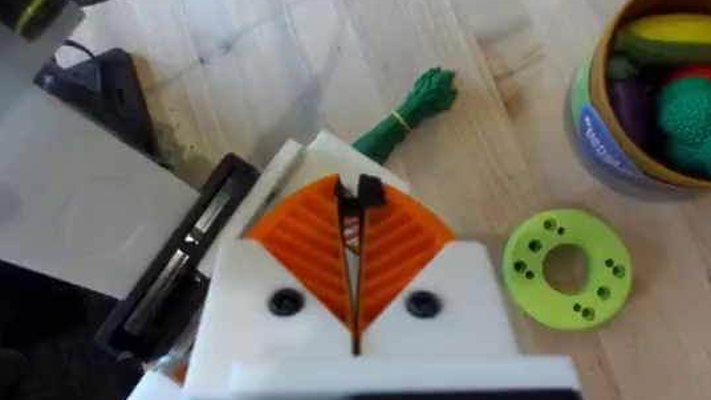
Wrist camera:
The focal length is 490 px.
So how far away from us is point (494, 93) in this picture? Answer in metres. Reply in plain English.
Answer:
Point (494, 93) sits about 0.397 meters away.
So how far away from us is point (478, 141) in this picture? Answer in metres. Reply in plain English.
Answer:
Point (478, 141) sits about 0.395 meters away.
So how far away from us is point (535, 215) in this picture? Answer in metres. Reply in plain English.
Answer:
Point (535, 215) sits about 0.375 meters away.
So how far away from us is point (553, 341) in this picture? Answer in metres. Reply in plain English.
Answer:
Point (553, 341) sits about 0.377 meters away.
So how far away from us is point (299, 74) in this picture? Answer in metres. Reply in plain English.
Answer:
Point (299, 74) sits about 0.417 meters away.
So how far away from us is point (162, 323) in this picture? Answer in metres. Reply in plain English.
Answer:
Point (162, 323) sits about 0.220 meters away.
How long would a straight line from point (299, 74) to point (661, 65) be? Answer in metres. Reply in plain English.
Answer:
The distance is about 0.271 meters.
In this image, is point (661, 65) over 0.67 meters away from the camera? (Y/N)
Answer:
N.
